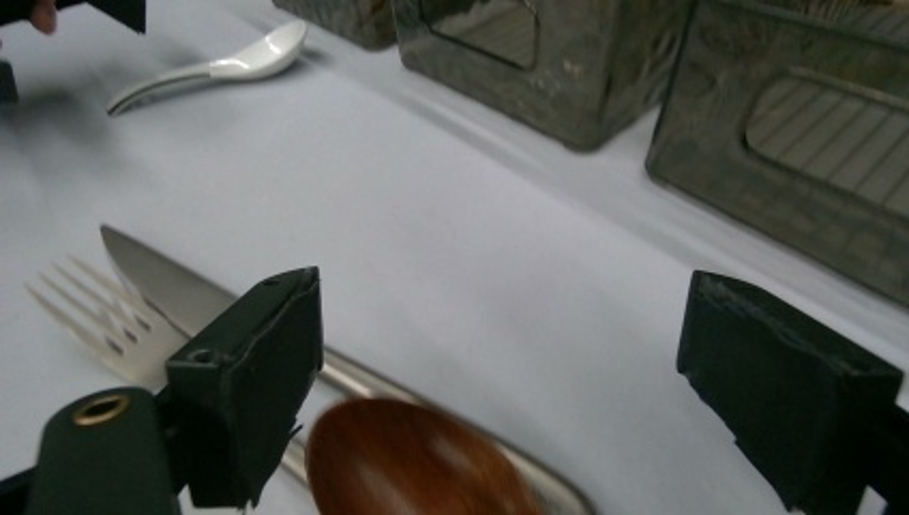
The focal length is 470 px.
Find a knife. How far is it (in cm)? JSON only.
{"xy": [161, 282], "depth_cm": 18.7}
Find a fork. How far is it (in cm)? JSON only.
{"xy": [93, 307], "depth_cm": 18.8}
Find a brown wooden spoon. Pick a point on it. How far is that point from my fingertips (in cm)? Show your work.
Where the fingertips would meet: at (491, 284), depth ≈ 11.2 cm
Brown wooden spoon: at (416, 460), depth ≈ 11.9 cm
Forward = object depth - fingertip depth = 11.9 - 11.2 = 0.7 cm
Right of the fingertips ≈ -1.8 cm
Down from the fingertips ≈ 4.5 cm
Straight-line distance = √(forward² + right² + down²) = √(0.7² + (-1.8)² + 4.5²) = 4.9 cm
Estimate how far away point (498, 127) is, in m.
0.244
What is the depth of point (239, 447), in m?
0.063
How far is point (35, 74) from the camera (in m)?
0.344
